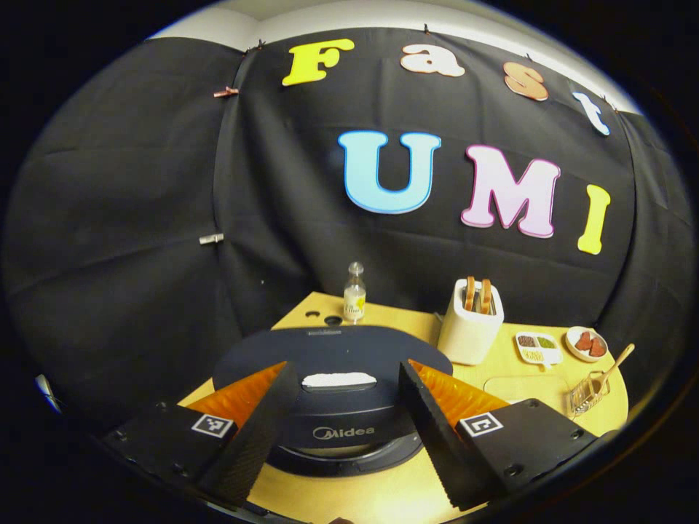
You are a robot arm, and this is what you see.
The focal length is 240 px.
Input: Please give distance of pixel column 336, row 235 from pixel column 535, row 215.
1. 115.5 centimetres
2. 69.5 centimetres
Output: 2. 69.5 centimetres
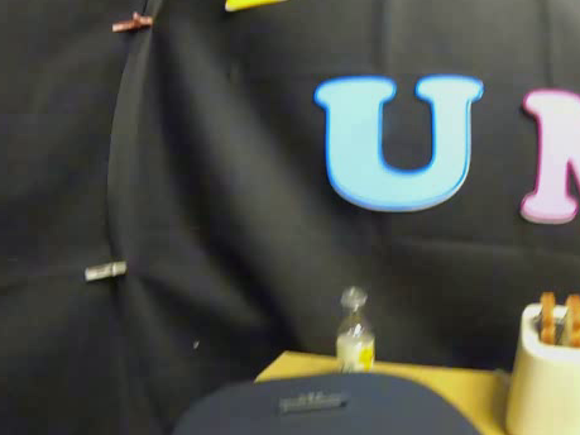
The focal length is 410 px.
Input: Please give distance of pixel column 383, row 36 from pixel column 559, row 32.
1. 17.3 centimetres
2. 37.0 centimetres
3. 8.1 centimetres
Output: 2. 37.0 centimetres
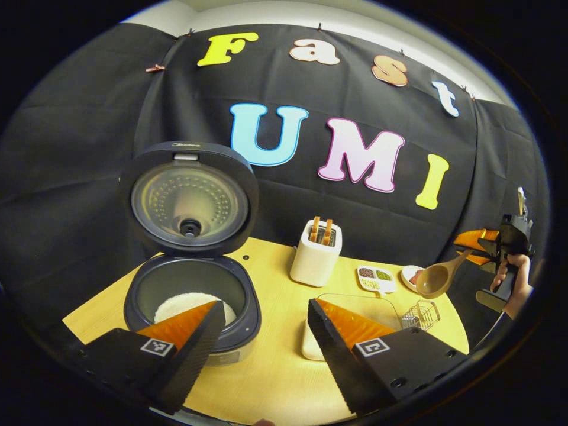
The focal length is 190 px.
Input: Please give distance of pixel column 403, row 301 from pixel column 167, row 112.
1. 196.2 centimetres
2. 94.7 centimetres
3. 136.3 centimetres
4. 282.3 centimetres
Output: 3. 136.3 centimetres
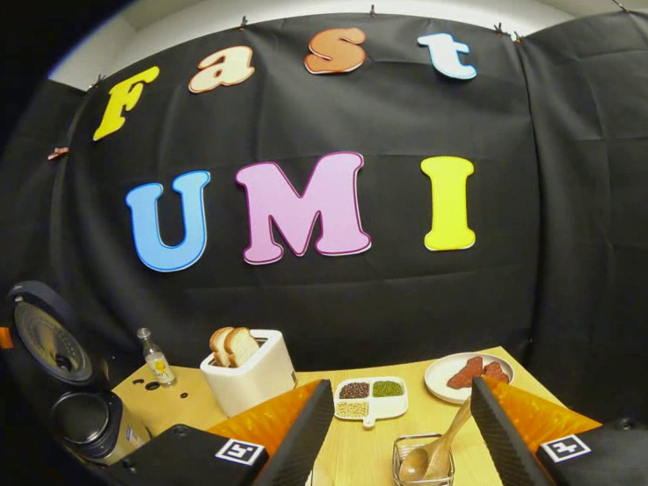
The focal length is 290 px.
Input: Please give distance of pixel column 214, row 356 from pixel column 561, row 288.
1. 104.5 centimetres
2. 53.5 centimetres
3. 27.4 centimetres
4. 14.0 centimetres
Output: 1. 104.5 centimetres
